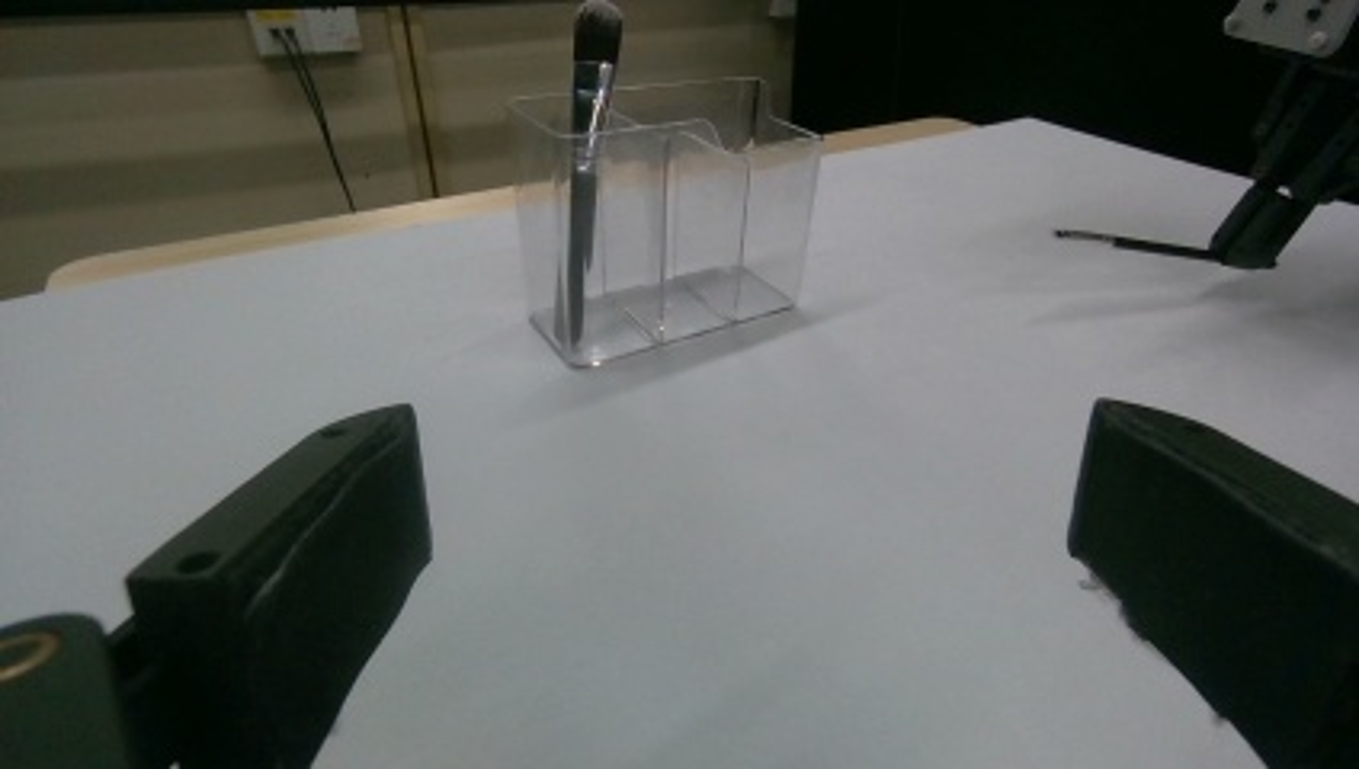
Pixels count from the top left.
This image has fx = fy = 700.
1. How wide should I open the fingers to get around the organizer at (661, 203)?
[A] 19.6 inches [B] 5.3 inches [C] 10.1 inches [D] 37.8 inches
[B]
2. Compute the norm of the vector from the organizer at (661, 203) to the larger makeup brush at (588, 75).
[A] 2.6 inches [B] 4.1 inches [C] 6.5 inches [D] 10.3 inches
[A]
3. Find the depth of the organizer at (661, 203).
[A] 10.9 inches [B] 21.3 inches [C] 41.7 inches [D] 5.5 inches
[A]
